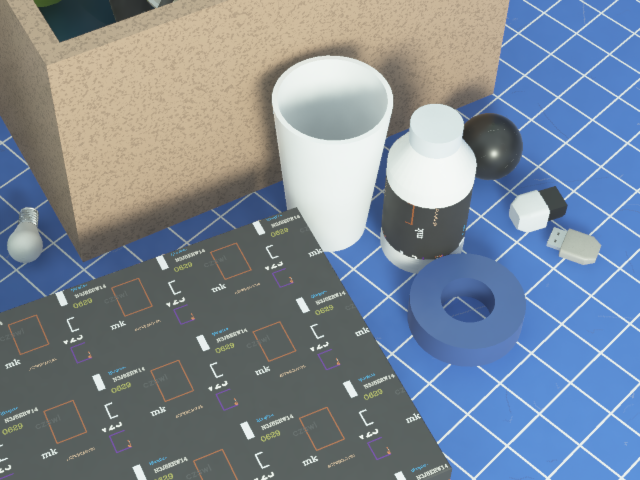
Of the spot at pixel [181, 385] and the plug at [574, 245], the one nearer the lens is the spot at pixel [181, 385].
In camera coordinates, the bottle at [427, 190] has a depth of eighty centimetres.
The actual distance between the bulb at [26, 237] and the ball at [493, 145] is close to twenty-nine centimetres.
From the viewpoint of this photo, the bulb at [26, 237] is eighty-five centimetres away.
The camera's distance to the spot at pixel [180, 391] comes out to seventy-five centimetres.
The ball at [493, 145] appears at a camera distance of eighty-eight centimetres.
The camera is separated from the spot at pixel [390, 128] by ninety-two centimetres.
